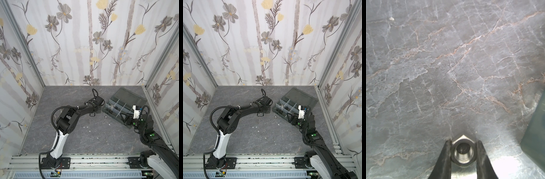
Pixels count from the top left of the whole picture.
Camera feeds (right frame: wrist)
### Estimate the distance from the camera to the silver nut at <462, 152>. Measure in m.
0.098m or so.

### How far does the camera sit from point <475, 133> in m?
Its depth is about 0.101m.

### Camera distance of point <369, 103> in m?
About 0.106m from the camera.

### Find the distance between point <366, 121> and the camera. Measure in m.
About 0.105m.

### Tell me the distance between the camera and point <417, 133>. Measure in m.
Depth: 0.103m.

